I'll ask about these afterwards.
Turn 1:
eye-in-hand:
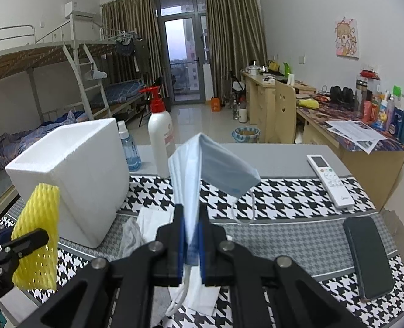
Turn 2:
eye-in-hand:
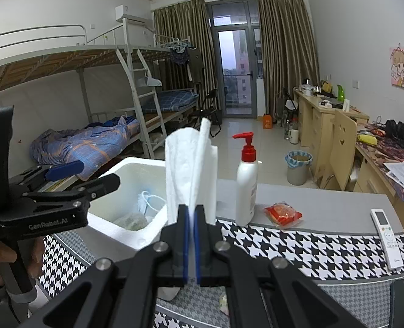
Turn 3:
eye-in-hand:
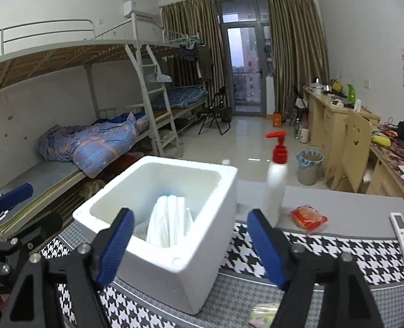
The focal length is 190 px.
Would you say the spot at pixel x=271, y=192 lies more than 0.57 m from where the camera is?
No.

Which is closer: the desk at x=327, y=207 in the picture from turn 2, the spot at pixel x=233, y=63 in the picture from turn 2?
The desk at x=327, y=207 in the picture from turn 2.

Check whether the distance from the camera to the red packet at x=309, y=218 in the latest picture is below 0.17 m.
No.

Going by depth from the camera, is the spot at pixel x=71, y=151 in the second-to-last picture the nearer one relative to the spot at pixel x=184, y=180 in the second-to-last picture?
No.

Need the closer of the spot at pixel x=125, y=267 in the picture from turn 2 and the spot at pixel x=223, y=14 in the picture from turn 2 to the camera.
The spot at pixel x=125, y=267 in the picture from turn 2.

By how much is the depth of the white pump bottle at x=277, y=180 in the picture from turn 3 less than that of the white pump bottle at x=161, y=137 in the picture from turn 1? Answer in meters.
0.071 m.

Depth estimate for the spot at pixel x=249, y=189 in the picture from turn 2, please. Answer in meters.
0.332 m.

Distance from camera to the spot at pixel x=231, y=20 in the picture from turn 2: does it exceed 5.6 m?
No.

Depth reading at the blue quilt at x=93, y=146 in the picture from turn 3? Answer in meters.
1.243 m.

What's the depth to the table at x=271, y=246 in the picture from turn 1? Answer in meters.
0.243 m.

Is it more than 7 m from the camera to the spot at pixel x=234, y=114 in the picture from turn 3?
No.

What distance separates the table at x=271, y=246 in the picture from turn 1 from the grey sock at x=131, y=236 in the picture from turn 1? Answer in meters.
0.198 m.

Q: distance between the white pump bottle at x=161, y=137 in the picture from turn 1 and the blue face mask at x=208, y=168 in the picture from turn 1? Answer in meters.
0.219 m.

